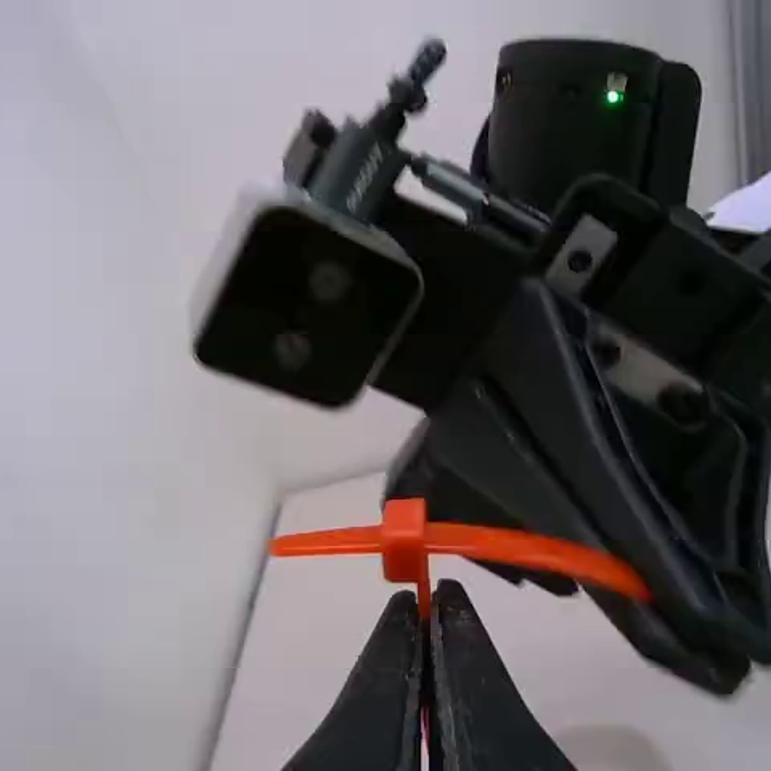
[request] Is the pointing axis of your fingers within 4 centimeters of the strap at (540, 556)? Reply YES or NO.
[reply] YES.
